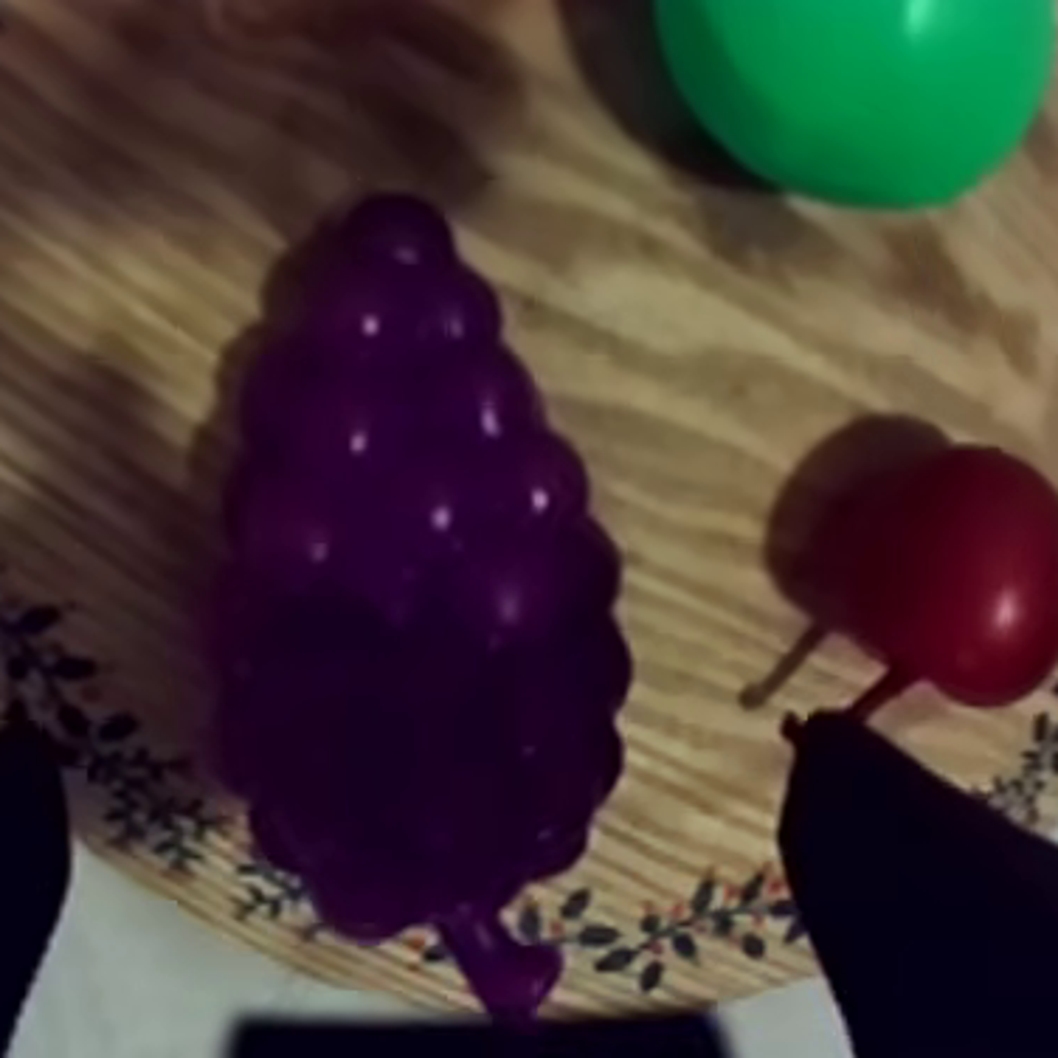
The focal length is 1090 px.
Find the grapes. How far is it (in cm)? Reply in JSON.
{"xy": [429, 595], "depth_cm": 15.6}
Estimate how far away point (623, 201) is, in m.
0.192
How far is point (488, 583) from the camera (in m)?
0.157
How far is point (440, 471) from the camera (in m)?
0.158
